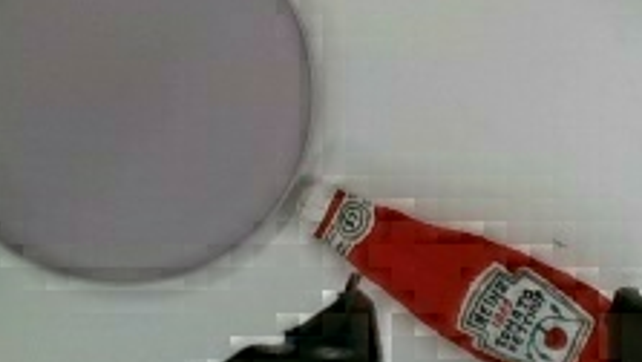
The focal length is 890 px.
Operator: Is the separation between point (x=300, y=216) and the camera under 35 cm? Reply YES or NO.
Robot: NO
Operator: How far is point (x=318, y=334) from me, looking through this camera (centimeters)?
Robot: Maybe 13.7 cm.
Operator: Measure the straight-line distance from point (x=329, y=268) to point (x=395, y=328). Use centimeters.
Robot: approx 5.8 cm
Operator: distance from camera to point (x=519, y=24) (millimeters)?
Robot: Depth: 576 mm.
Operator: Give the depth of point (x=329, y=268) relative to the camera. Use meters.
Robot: The camera is 0.579 m from point (x=329, y=268).
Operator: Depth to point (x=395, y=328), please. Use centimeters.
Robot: Approximately 57.3 cm.
